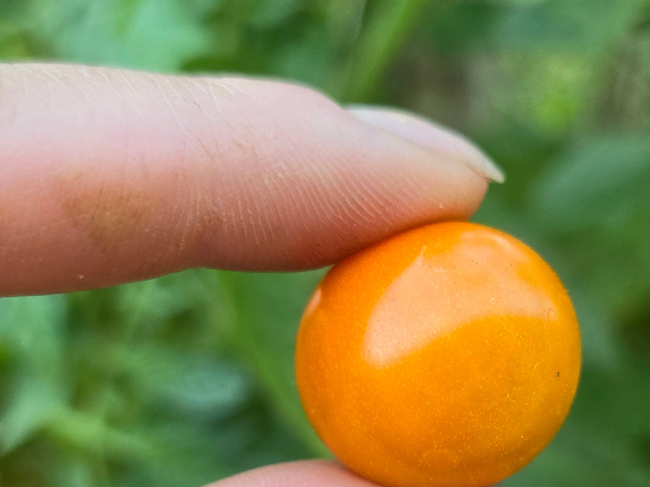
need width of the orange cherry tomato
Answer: approx. 0.8 in
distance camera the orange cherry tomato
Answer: approx. 3.2 in
